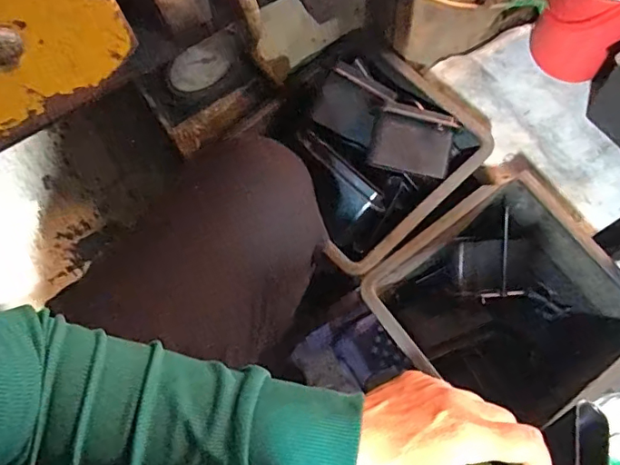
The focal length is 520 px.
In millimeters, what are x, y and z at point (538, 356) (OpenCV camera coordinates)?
(320, 173, 708)

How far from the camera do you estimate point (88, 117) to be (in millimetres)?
815

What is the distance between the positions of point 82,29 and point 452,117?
44.7 cm

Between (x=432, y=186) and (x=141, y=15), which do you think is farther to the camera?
(x=432, y=186)

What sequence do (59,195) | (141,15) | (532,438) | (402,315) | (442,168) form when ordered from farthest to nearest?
(59,195) > (402,315) > (442,168) > (141,15) > (532,438)

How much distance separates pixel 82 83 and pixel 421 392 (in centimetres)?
31.6

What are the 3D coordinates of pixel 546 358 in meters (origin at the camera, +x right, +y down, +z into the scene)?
(0.329, 0.175, 0.702)

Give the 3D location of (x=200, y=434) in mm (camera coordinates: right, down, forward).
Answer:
(-66, 123, 321)

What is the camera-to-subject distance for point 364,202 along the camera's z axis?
2.005ft

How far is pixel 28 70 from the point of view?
0.347 meters

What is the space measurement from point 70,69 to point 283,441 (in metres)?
0.282

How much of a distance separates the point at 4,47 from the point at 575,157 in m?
0.669

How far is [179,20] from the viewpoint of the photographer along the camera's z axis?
0.379 meters

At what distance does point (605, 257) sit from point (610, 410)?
10.25 inches

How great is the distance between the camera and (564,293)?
0.709m

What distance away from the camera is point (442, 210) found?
2.050ft

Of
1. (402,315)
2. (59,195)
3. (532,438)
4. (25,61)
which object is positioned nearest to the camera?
(532,438)

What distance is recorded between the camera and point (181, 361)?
355mm

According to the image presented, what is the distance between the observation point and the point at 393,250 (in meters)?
0.618

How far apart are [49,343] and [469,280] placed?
50.5 centimetres

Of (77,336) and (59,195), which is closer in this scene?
(77,336)

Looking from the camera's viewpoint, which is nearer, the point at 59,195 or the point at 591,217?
the point at 591,217

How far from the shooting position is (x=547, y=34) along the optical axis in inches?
26.63
